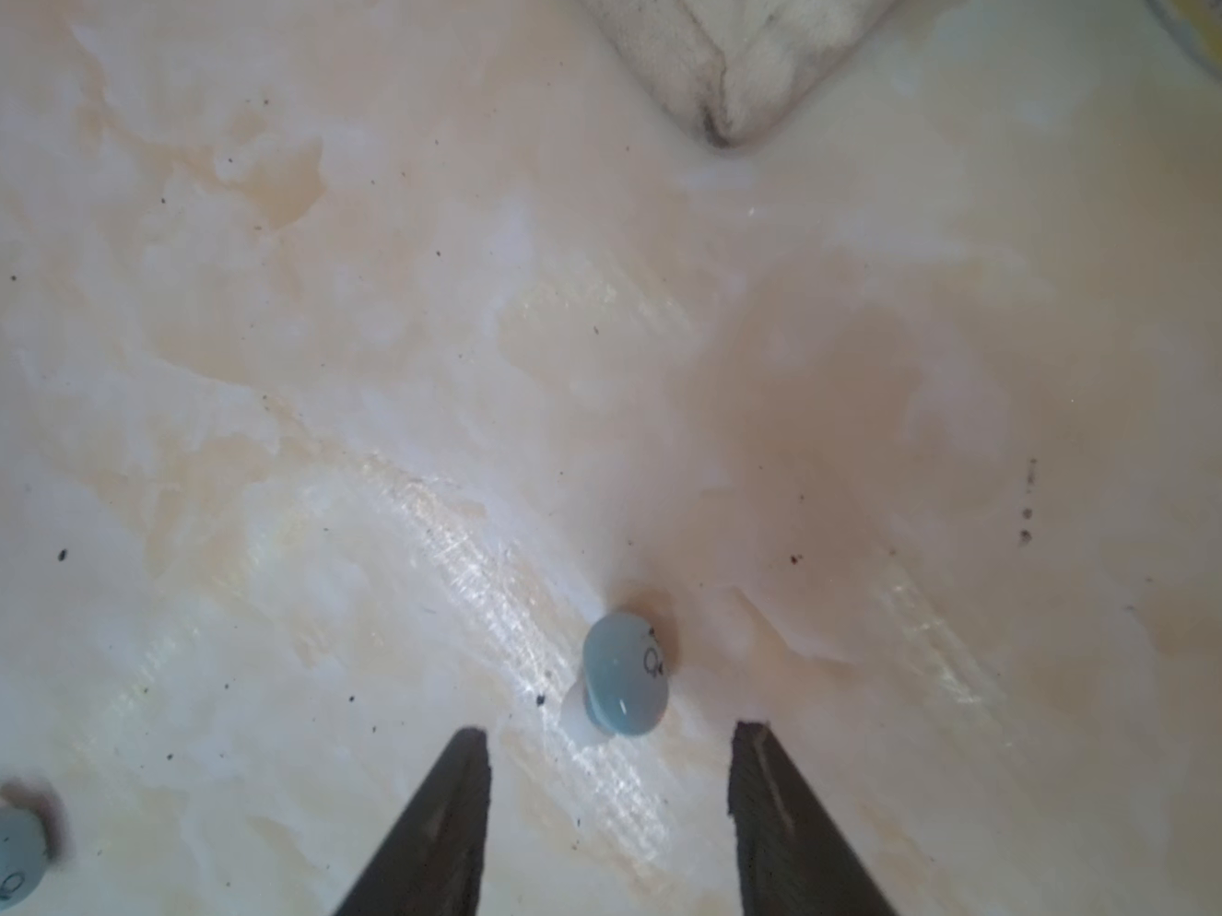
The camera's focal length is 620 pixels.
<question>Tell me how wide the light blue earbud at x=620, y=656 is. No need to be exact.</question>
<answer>15 mm</answer>
